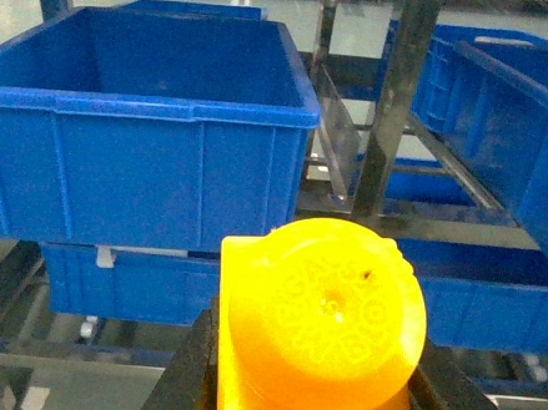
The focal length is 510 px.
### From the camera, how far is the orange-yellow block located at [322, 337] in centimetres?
6.8

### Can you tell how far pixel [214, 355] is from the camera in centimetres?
8.3

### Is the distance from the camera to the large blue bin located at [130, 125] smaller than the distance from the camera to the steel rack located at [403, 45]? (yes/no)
yes

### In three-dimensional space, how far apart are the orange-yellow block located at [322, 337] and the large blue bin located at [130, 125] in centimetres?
43.5

